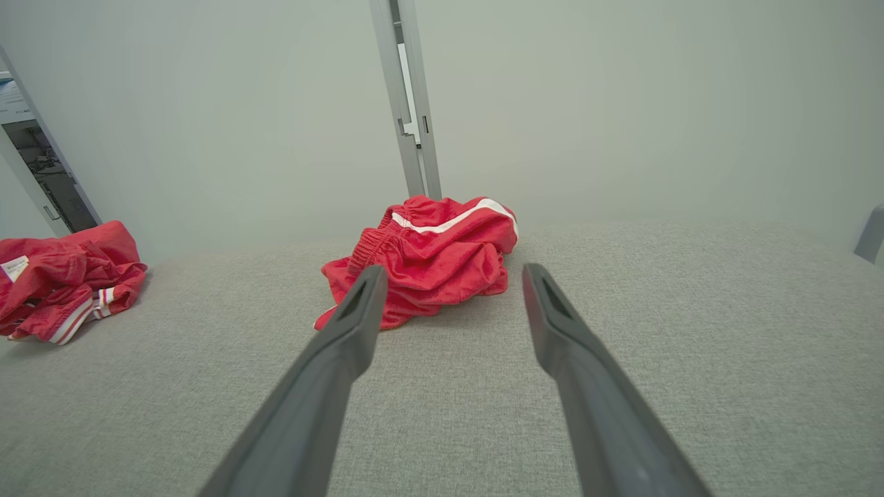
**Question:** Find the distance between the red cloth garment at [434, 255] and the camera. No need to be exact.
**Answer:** 32 centimetres.

